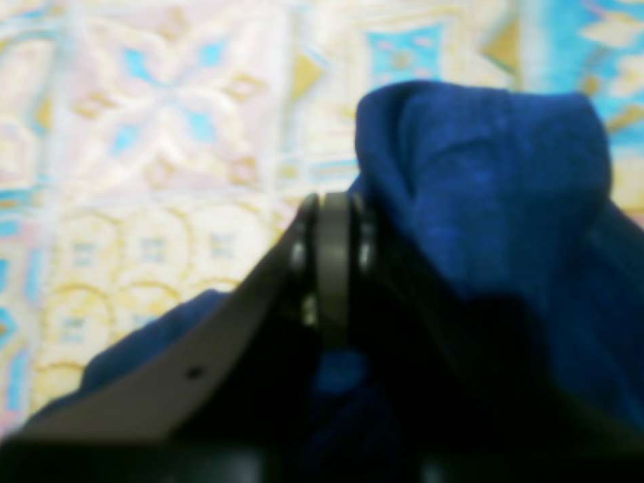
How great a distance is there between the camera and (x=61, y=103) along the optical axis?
0.500 ft

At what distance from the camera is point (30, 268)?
0.477 ft

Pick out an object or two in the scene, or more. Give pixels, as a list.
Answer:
- T-shirt (504, 201)

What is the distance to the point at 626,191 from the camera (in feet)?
0.337

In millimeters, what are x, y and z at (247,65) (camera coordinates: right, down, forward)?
(-27, -64, 137)

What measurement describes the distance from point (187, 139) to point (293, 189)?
0.046m

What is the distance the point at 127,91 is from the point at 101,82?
13mm

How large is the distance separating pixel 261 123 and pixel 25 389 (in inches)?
5.08

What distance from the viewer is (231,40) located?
14.0 centimetres

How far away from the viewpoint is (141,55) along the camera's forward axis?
0.147 metres

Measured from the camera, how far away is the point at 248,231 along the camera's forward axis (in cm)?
12.8

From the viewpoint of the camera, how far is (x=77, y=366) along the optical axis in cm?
13.6

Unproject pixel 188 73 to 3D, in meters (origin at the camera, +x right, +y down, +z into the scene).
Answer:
(-0.050, -0.063, 0.142)

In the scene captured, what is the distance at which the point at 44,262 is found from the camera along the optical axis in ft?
0.474

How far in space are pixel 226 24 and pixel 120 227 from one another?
85 millimetres
